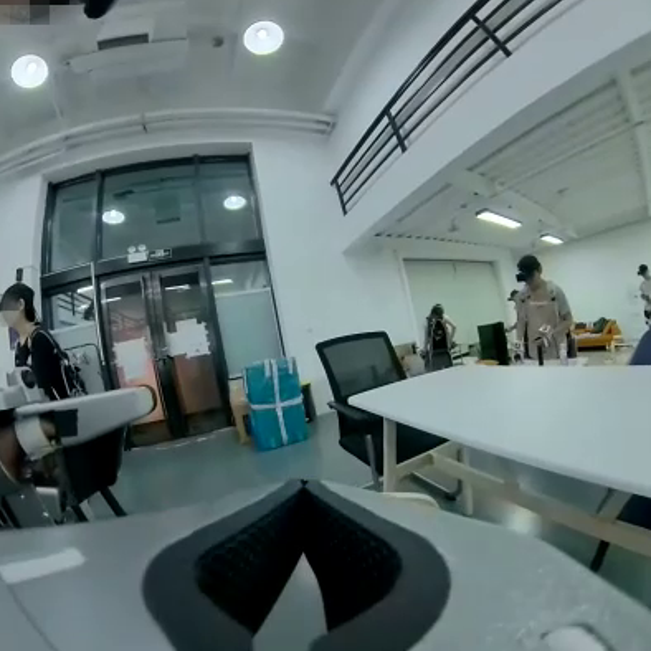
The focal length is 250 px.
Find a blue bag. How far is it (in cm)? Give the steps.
Pixel: (271, 403)
Edges: (248, 407), (300, 399)
Apparent size = sqrt((300 - 248)**2 + (407 - 399)**2) = 53 px
True size ~ 52.8 cm
Depth = focal length * true size / apparent size = 250 * 52.8 / 53 = 249.1 cm
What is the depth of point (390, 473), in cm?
83.7
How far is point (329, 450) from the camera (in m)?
2.24
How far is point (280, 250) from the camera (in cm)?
344.3
